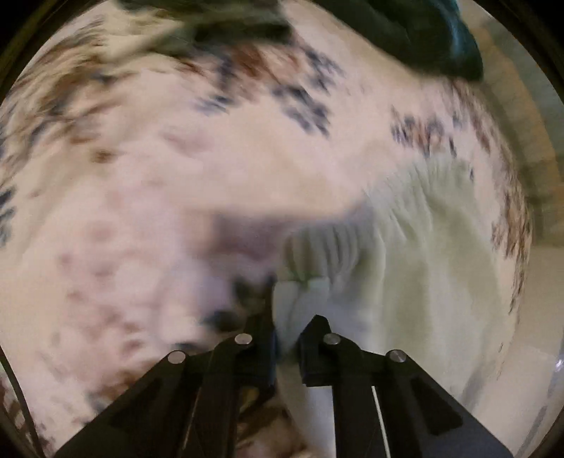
- How far does the camera sit from pixel (308,88)? (Unit: centimetres) Format: JSON
- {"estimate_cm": 21.7}
- What is the true 3D distance from pixel (283,222) to pixel (308,88)? (Unit: centimetres) Format: JSON
- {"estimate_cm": 17.7}
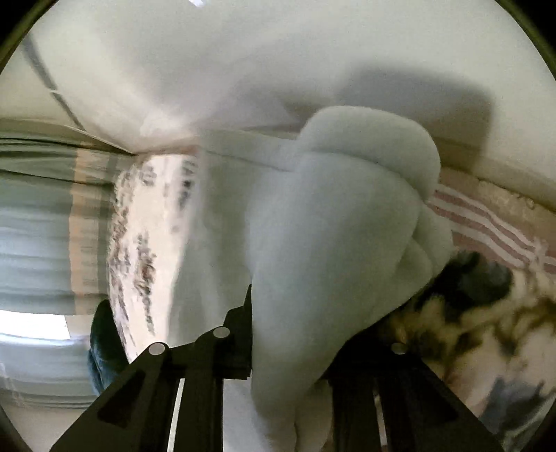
- How far does the camera sit from pixel (316,203)? (Unit: centimetres) Format: JSON
- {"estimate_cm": 7.2}
- What is the true 3D distance from pixel (435,240) to pixel (276,365)? (Unit: centimetres) Format: JSON
- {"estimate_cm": 8.1}
